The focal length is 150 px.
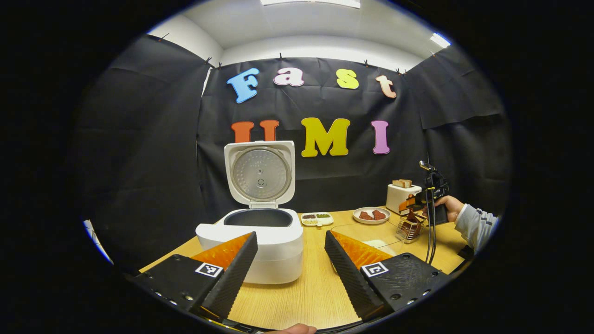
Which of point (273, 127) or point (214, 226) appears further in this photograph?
point (273, 127)

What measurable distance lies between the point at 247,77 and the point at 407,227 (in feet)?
4.733

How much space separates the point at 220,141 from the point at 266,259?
3.083 ft

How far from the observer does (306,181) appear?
101.3cm

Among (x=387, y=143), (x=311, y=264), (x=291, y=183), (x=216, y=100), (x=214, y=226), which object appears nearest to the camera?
(x=214, y=226)

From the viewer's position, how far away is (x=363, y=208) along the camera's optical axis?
30.17 inches

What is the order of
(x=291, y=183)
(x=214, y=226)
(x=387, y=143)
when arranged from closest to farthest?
(x=214, y=226), (x=291, y=183), (x=387, y=143)

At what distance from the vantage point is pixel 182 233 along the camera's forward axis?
0.666m

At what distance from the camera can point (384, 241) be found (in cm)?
40.8

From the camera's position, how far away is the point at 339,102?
0.964 m

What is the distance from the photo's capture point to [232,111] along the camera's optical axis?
0.929 meters

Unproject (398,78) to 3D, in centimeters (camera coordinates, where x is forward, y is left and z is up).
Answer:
(94.7, -104.0, 104.9)

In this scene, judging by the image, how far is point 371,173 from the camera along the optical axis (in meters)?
1.040

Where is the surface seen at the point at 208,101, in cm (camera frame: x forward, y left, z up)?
(88.6, 68.3, 59.4)

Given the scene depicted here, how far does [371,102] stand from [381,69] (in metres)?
0.562

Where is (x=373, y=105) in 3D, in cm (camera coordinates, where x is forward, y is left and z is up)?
(96.9, -62.2, 58.1)

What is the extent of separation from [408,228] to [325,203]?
68.3 cm

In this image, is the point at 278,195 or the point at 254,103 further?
the point at 254,103

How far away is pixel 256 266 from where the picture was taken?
0.218m

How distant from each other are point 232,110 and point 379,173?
4.084 feet

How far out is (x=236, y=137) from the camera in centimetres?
93.8

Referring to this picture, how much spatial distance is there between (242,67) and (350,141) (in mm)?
1140

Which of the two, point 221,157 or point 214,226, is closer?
point 214,226
